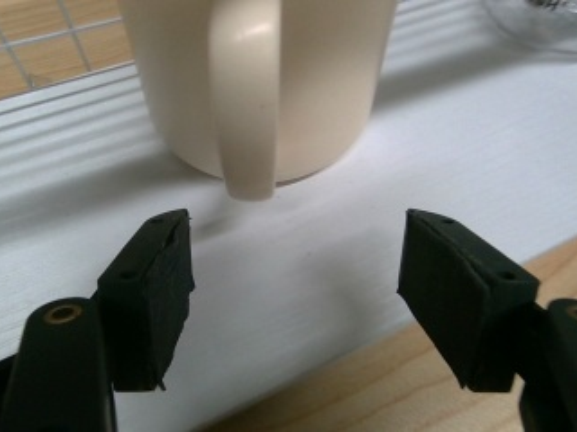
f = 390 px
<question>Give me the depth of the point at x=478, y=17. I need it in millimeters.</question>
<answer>202 mm</answer>
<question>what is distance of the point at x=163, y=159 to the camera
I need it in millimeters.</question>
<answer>145 mm</answer>
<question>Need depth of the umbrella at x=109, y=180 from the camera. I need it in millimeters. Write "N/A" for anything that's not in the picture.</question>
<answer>N/A</answer>
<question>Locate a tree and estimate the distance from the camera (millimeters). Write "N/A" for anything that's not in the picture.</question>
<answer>N/A</answer>
